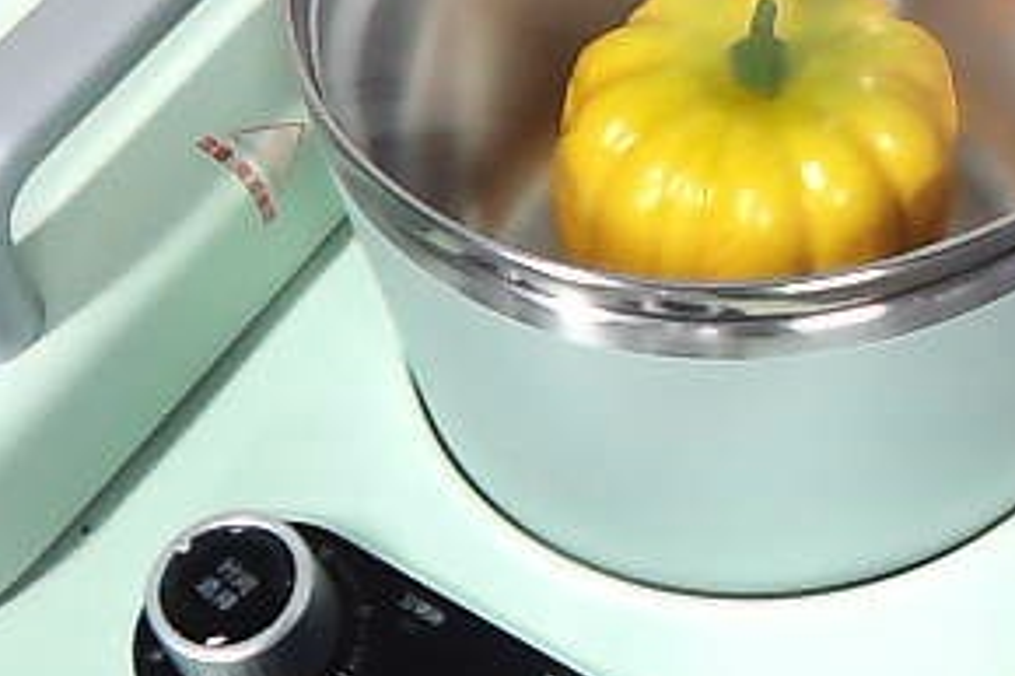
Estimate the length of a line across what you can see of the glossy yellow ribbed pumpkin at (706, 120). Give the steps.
True size ≈ 7.4 cm
Endpoints: (565, 120), (957, 120)
Size in the image = 957 − 565 = 392 px
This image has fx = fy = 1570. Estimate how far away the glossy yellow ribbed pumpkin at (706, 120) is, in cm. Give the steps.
Depth = focal length × true size ÷ size in the image = 1570 × 7.4 ÷ 392 = 29.6 cm
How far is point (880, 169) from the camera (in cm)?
28.8
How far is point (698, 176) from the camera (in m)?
0.291
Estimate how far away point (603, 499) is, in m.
0.287
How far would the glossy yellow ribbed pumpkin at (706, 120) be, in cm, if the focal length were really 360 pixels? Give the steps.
Depth = focal length × true size ÷ size in the image = 360 × 7.4 ÷ 392 = 6.8 cm
